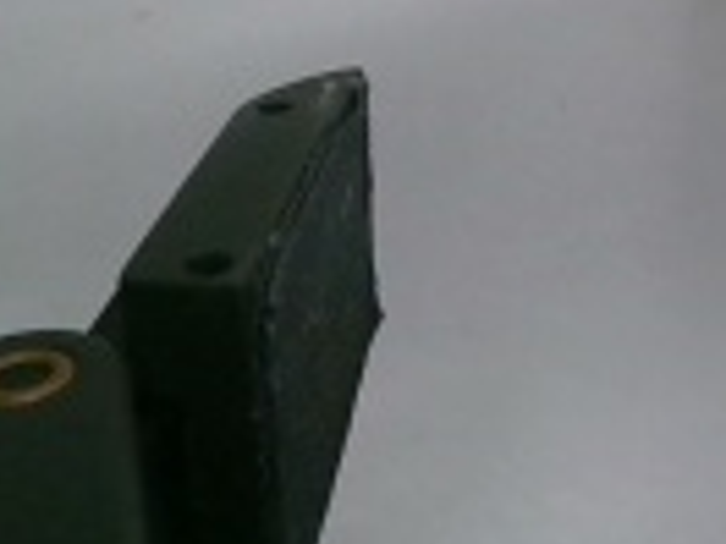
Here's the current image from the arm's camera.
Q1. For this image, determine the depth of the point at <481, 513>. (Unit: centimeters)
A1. around 17.4 centimeters

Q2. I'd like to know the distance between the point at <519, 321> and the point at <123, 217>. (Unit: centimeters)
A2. around 6.1 centimeters

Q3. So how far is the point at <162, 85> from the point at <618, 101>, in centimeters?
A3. around 7.7 centimeters

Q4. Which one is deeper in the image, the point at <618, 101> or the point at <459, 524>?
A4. the point at <618, 101>

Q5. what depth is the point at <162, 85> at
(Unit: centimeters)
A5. around 18.6 centimeters

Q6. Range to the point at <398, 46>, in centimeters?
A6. around 19.9 centimeters

